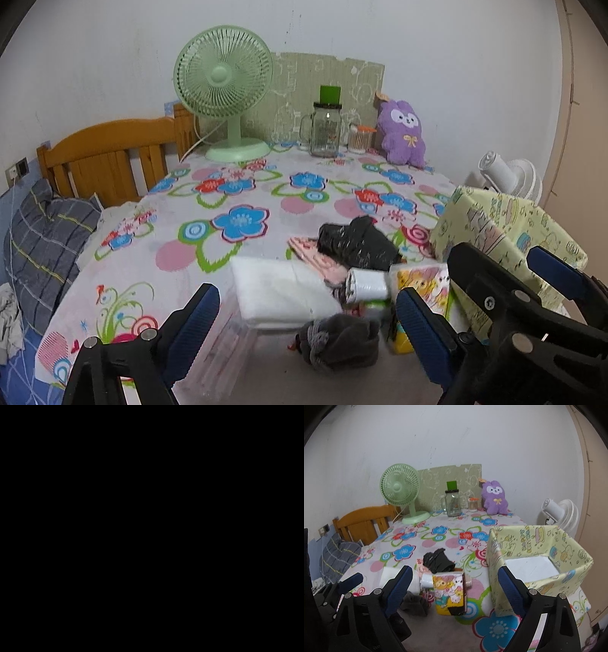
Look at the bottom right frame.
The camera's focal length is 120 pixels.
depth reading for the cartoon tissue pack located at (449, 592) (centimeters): 16.9
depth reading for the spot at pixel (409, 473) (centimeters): 44.4
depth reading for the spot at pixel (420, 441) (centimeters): 53.0
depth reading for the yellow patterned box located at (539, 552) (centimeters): 24.6
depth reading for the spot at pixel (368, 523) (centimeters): 76.4
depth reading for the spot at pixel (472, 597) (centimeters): 20.3
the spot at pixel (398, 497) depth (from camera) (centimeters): 48.9
